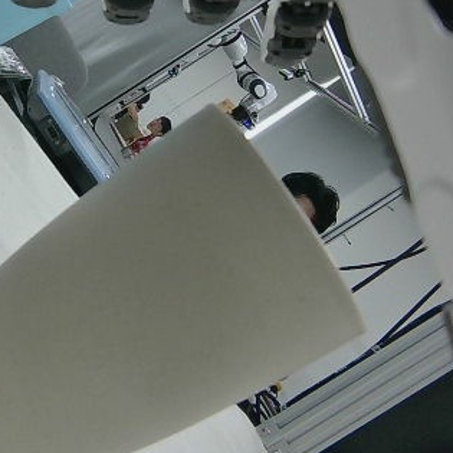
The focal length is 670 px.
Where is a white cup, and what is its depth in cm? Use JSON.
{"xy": [183, 288], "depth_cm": 16.0}
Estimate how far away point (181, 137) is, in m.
0.18
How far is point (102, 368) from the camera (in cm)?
16.3
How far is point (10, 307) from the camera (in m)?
0.17
